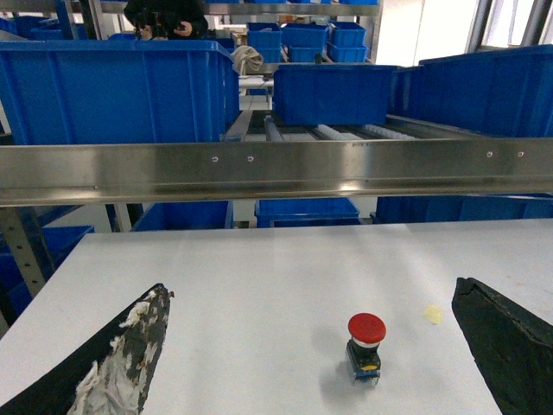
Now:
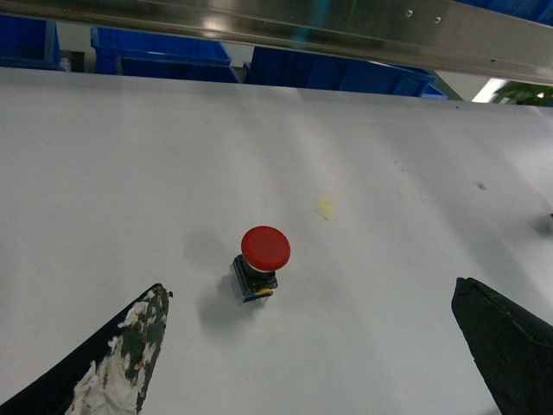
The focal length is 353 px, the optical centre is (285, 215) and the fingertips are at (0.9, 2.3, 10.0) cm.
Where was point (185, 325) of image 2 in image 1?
[310, 395]
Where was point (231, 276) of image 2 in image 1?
[346, 361]
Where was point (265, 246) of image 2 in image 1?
[366, 325]
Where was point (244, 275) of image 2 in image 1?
[354, 354]
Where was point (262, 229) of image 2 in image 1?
[364, 315]
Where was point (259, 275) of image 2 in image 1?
[364, 352]
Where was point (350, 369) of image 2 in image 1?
out of view
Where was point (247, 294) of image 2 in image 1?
[357, 370]
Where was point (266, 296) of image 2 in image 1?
[374, 376]
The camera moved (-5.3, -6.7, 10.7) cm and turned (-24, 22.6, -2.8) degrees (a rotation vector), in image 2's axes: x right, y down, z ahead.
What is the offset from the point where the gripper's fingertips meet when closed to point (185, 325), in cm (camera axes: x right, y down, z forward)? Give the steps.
Same point in image 1: (310, 395)
Lens distortion: small
Without the rotation = (310, 395) rotated by (24, -22.6, 2.8) degrees = (165, 234)
Shift in y = 234 - 325 = -91 px
Pixels from centre = 234 - 215 = 19 px
Depth = (focal length × move down - pixels from centre × move ahead) / shift = (353 × (-6.7) - 19 × 10.7) / (-91) = (-2365.1 - 203.3) / (-91) = -2568.4 / (-91) = 28.2 cm
Right of the camera = (x - centre x) × depth / focal length = (185 - 285) × 28.2 / 353 = -8.0 cm
Down from the camera = (y - centre y) × depth / focal length = (325 - 215) × 28.2 / 353 = 8.8 cm
Offset = (right, down, depth) - fingertips = (-8.0, 8.8, 28.2) - (0.9, 2.3, 10.0) = (-8.9, 6.5, 18.2) cm
Is that point where the fingertips would close? no
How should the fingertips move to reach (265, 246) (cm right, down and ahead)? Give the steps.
Same point in image 1: (366, 325)
Lens distortion: small
Without the rotation = (366, 325) rotated by (24, -22.6, 2.8) degrees = (221, 172)
Shift in y = 172 - 246 = -74 px
Pixels from centre = 172 - 215 = -43 px
Depth = (focal length × move down - pixels from centre × move ahead) / shift = (353 × (-6.7) - (-43) × 10.7) / (-74) = (-2365.1 - (-460.1)) / (-74) = -1905 / (-74) = 25.7 cm
Right of the camera = (x - centre x) × depth / focal length = (265 - 285) × 25.7 / 353 = -1.5 cm
Down from the camera = (y - centre y) × depth / focal length = (246 - 215) × 25.7 / 353 = 2.3 cm
Offset = (right, down, depth) - fingertips = (-1.5, 2.3, 25.7) - (0.9, 2.3, 10.0) = (-2.4, 0.0, 15.7) cm
Is that point where the fingertips would close? no
